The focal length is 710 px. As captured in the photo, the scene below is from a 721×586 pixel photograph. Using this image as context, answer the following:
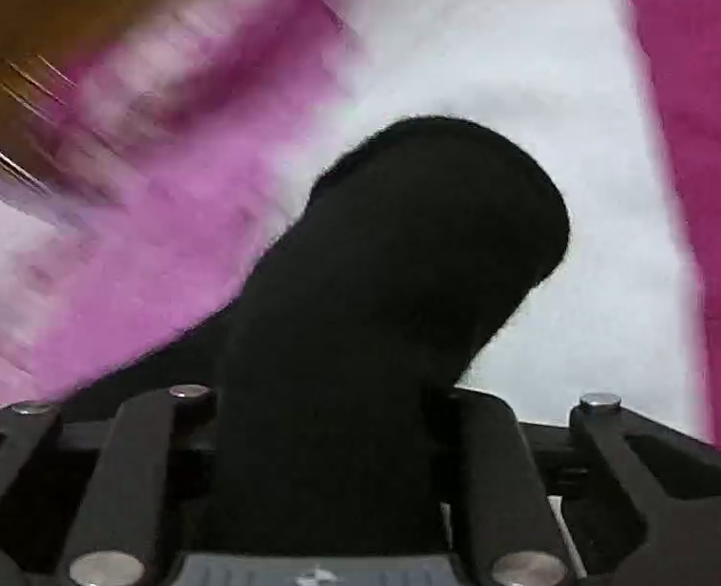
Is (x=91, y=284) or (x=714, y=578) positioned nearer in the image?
(x=714, y=578)

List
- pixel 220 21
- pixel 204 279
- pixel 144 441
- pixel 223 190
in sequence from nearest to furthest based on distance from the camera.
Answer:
pixel 144 441 < pixel 204 279 < pixel 223 190 < pixel 220 21

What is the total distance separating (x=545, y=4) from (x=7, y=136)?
1218 millimetres

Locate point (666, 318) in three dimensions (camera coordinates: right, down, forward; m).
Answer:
(0.091, 0.009, 0.200)

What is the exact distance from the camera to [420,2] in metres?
0.606

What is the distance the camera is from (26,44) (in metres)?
1.489

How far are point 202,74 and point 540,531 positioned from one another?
3.169ft

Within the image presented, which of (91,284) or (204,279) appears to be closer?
(204,279)

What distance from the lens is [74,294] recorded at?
688 mm

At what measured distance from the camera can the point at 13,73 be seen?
1419 millimetres

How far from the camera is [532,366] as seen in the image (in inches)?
8.94

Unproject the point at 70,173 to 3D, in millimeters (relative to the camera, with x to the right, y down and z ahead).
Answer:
(-528, -210, 1215)

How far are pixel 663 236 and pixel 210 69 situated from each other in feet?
2.708

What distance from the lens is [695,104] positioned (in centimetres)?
26.6

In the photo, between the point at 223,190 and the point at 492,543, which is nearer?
the point at 492,543

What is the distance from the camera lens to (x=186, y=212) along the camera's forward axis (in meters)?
0.653

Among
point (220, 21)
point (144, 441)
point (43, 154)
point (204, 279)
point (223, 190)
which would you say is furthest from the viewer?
point (43, 154)

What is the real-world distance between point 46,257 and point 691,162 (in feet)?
2.997

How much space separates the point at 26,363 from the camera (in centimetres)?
63.4

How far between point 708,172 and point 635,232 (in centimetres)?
3.5

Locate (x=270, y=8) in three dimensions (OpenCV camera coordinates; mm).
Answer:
(-111, -353, 836)

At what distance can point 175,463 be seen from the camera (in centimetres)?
8.1
